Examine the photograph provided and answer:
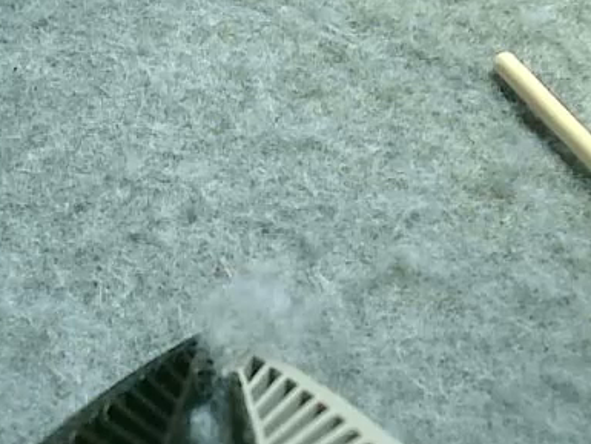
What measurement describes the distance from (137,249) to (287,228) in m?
0.037

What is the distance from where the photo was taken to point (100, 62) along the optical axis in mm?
187

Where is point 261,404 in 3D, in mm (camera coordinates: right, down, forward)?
(-6, 30, 114)

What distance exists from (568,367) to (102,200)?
11.9 centimetres

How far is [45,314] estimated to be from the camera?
16.1 centimetres

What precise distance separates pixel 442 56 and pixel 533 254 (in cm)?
5.9

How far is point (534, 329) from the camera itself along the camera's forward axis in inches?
6.57

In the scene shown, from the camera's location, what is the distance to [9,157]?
0.175 metres

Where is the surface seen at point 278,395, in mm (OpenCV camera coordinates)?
(-3, 30, 118)

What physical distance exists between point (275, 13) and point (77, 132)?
0.064 meters

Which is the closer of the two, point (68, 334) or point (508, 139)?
point (68, 334)

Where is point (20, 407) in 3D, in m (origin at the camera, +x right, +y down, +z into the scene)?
(-0.062, 0.042, 0.153)

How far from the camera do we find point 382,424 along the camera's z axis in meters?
0.157

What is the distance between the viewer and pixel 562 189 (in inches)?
7.11

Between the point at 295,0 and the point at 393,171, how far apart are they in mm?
58

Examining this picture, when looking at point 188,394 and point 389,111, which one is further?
point 389,111

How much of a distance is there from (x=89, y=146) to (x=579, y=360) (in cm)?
13.1

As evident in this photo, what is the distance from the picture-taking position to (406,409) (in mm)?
158

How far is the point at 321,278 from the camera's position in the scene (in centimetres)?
16.8

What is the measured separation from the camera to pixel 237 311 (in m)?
0.164

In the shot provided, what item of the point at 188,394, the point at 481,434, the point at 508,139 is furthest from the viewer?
the point at 508,139

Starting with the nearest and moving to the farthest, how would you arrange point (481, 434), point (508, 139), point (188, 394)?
1. point (188, 394)
2. point (481, 434)
3. point (508, 139)

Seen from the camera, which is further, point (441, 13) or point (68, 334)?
point (441, 13)
